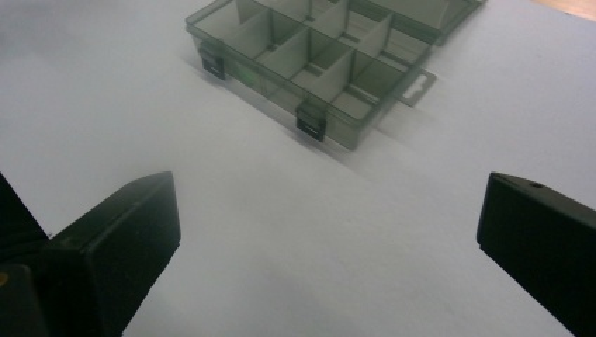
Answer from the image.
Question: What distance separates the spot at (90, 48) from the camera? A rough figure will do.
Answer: 33 cm

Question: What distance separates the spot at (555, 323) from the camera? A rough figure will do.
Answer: 19 cm

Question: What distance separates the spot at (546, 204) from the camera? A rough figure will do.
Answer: 7 cm

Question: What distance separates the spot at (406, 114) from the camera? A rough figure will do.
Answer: 27 cm

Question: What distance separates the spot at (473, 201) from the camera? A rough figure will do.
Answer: 23 cm

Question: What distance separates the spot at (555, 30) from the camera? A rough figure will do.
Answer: 33 cm

